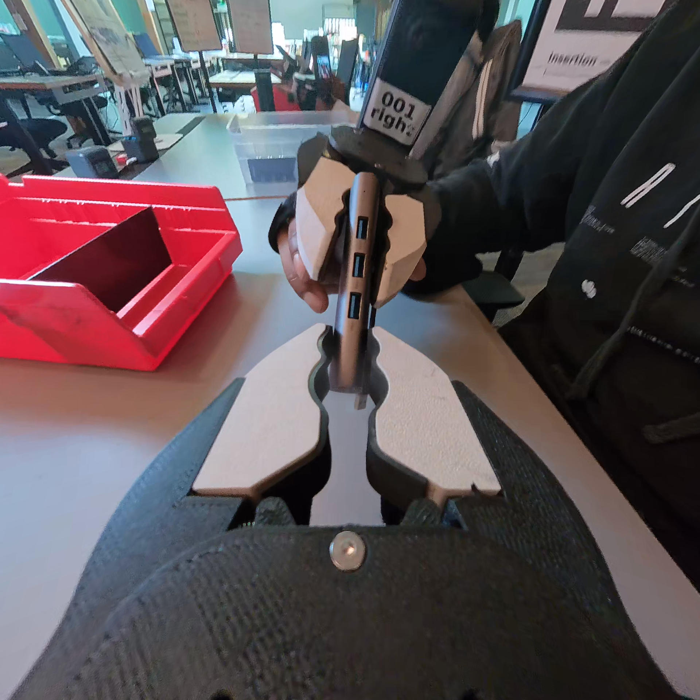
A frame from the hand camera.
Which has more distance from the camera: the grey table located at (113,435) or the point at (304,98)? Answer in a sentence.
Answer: Depth comparison of the point at (304,98) and the grey table located at (113,435): the farther is the point at (304,98).
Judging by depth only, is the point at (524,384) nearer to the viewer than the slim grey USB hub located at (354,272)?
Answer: No
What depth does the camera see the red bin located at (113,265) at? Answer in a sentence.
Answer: Measured from the camera, the red bin located at (113,265) is 32.0 cm away.
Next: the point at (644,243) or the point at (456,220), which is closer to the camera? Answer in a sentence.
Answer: In this photo, of the point at (644,243) and the point at (456,220), the one closer to the camera is the point at (644,243).
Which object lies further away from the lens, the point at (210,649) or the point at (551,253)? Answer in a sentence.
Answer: Measured from the camera, the farther of the point at (210,649) and the point at (551,253) is the point at (551,253).
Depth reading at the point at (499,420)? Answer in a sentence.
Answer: The point at (499,420) has a depth from the camera of 8.0 cm.
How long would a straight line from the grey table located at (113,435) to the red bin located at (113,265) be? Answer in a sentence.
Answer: Between the grey table located at (113,435) and the red bin located at (113,265), the distance is 19.6 cm.
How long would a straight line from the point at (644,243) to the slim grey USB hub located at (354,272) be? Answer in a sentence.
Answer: A string stretched from the point at (644,243) to the slim grey USB hub located at (354,272) would measure 25.5 cm.
